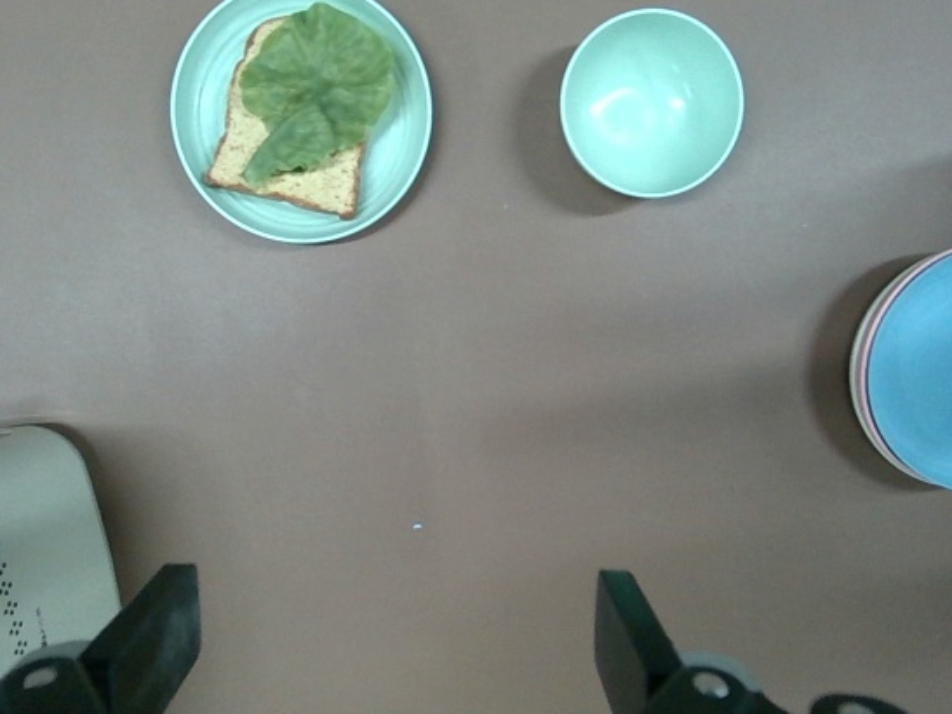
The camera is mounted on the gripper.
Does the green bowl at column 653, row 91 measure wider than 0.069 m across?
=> Yes
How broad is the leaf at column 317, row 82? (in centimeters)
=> 10.2 cm
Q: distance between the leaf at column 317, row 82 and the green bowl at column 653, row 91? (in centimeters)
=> 26.1 cm
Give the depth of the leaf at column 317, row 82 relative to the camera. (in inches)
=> 20.0 in
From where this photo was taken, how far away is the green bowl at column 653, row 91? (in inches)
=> 20.8 in
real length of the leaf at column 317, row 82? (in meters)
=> 0.147 m
